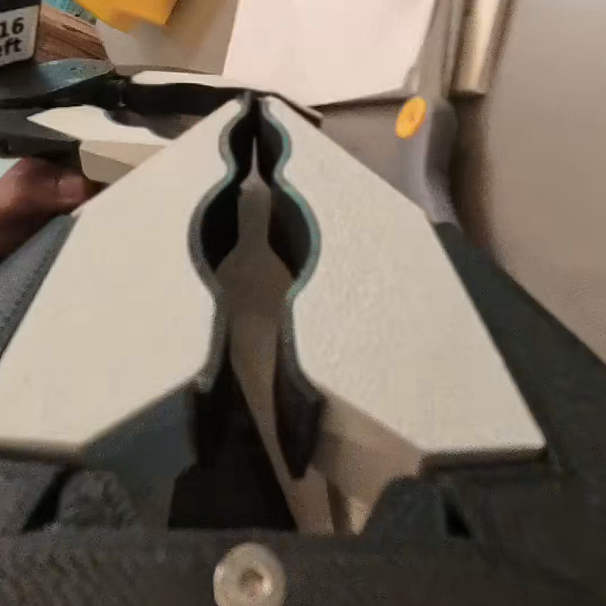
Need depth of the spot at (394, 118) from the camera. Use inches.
10.1

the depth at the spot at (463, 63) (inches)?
9.1

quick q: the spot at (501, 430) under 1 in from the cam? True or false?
False.

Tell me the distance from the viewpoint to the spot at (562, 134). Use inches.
7.9

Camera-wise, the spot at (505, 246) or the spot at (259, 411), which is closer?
spot at (505, 246)

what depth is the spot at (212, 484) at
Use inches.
11.0

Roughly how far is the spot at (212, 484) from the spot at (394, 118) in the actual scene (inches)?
6.7

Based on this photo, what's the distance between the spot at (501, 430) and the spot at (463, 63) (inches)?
7.7

